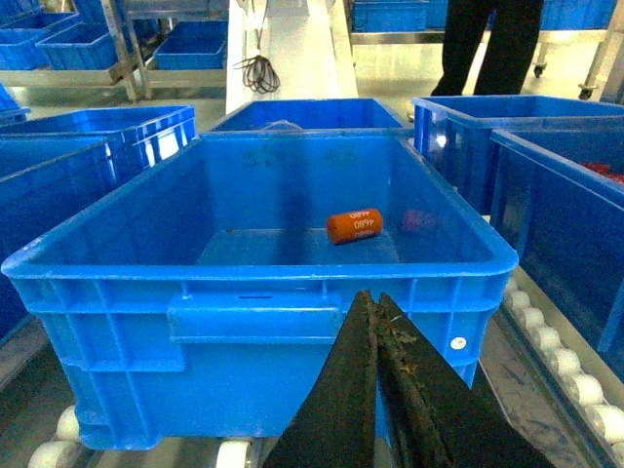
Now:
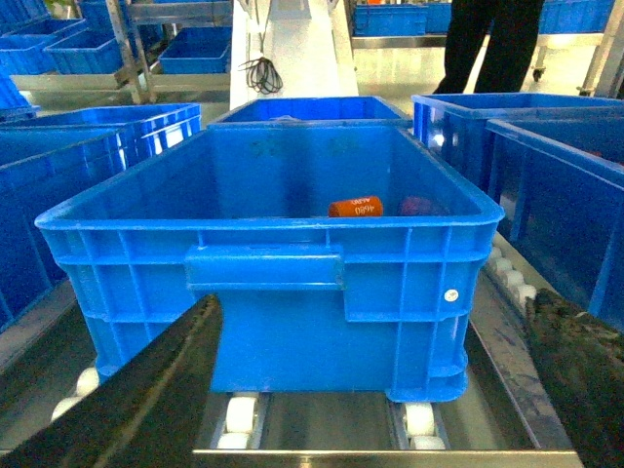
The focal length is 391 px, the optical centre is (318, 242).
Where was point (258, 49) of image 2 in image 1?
[255, 46]
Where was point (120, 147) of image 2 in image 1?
[109, 157]
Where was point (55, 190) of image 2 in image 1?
[38, 208]
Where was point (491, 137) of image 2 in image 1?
[496, 148]
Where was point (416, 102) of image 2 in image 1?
[417, 105]
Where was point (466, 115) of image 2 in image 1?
[469, 124]
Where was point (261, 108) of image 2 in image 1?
[257, 112]
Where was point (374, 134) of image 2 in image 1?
[374, 144]
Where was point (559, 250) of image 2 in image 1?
[567, 272]
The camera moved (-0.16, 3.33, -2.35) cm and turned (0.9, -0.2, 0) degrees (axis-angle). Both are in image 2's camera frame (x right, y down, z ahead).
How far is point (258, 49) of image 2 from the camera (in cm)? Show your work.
Match in image 1: (255, 46)
Lens distortion: small
With the camera's turn undone = (255, 46) rotated by (-0.9, 0.2, 0) degrees = (257, 54)
Parallax in y = 54 - 49 = 5 px, too small to triangulate
Depth by eye: about 152.7 cm
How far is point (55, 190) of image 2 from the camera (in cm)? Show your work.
Match in image 1: (38, 208)
Lens distortion: small
With the camera's turn undone = (38, 208) rotated by (-0.9, 0.2, 0) degrees = (40, 214)
Parallax in y = 214 - 190 = 24 px
Pixels from centre = 214 - 242 = -28 px
Depth = (focal length * move down - pixels from centre * move ahead) / parallax = (391 * 3.33 - (-28) * (-2.35)) / 24 = (1302.03 - 65.8) / 24 = 1236.23 / 24 = 51.5 cm
